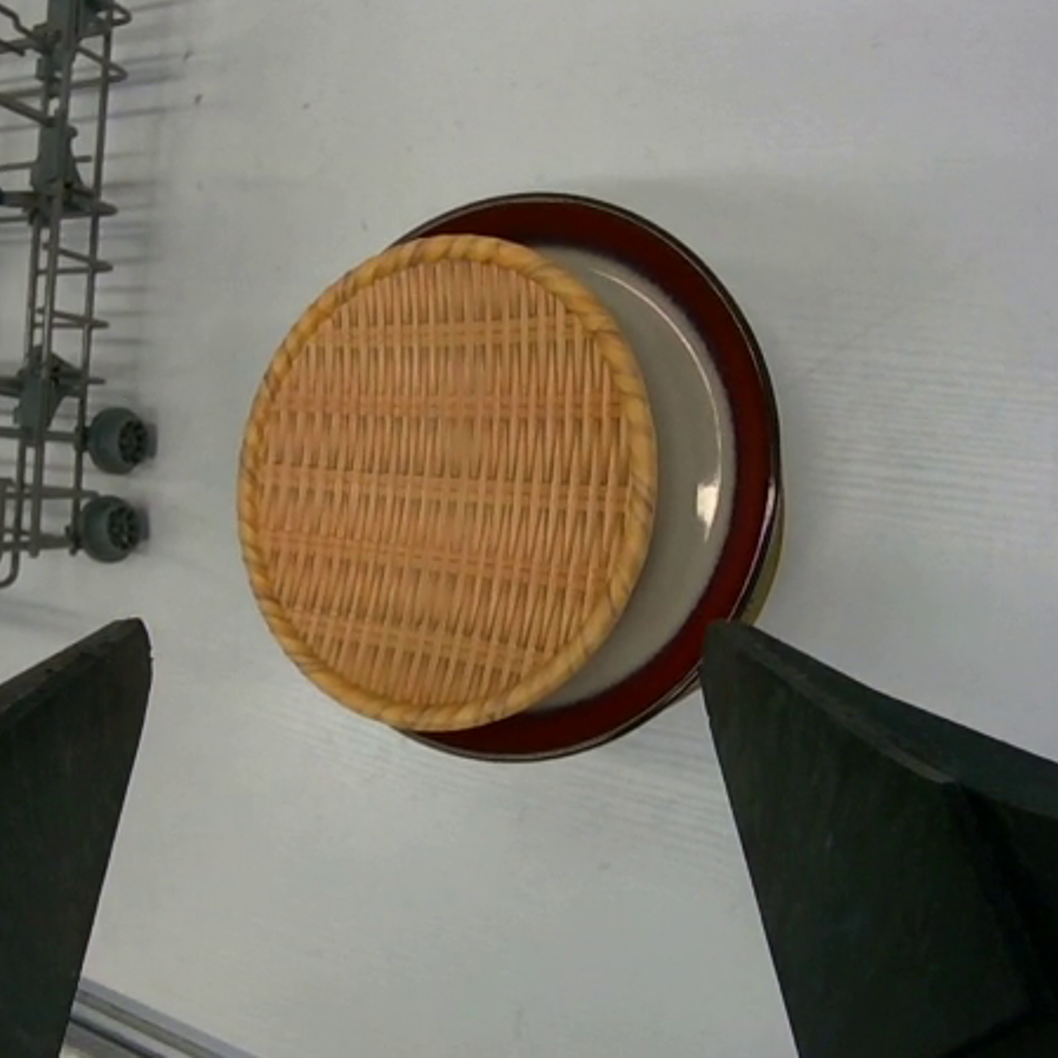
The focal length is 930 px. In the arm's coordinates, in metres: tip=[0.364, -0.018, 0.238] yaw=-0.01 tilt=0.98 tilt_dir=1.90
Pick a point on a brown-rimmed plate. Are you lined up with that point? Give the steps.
Brown-rimmed plate: at (712, 552)
Spot straight below the gripper: (655, 596)
Offset right in the image ≈ 0.018 m
Offset up in the image ≈ 0.014 m
Image right, in the arm's axes = (cos(yaw), sin(yaw)) = (cos(-0.01), sin(-0.01)) = (1.000, -0.010)
Image up, in the arm's axes = (-sin(yaw), cos(yaw)) = (0.010, 1.000)
Move = offset right * image right + offset up * image up = 0.018 * (1.000, -0.010) + 0.014 * (0.010, 1.000) = (0.018, 0.014) m
Goal = tip + move = (0.364, -0.018) + (0.018, 0.014) = (0.382, -0.004) m
Distance to move = sqrt(0.018^2 + 0.014^2) = 0.023 m
Lined up (within 0.02 m)? 0.023 >= 0.02, so no
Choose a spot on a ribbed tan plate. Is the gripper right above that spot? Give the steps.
Ribbed tan plate: at (451, 463)
Spot straight below the gripper: (655, 596)
Offset right in the image ≈ -0.071 m
Offset up in the image ≈ 0.047 m
Image right, in the arm's axes = (cos(yaw), sin(yaw)) = (cos(-0.01), sin(-0.01)) = (1.000, -0.010)
Image up, in the arm's axes = (-sin(yaw), cos(yaw)) = (0.010, 1.000)
Move = offset right * image right + offset up * image up = -0.071 * (1.000, -0.010) + 0.047 * (0.010, 1.000) = (-0.071, 0.048) m
Goal = tip + move = (0.364, -0.018) + (-0.071, 0.048) = (0.293, 0.030) m
Distance to move = sqrt((-0.071)^2 + 0.048^2) = 0.086 m
Lined up (within 0.02 m)? 0.086 >= 0.02, so no
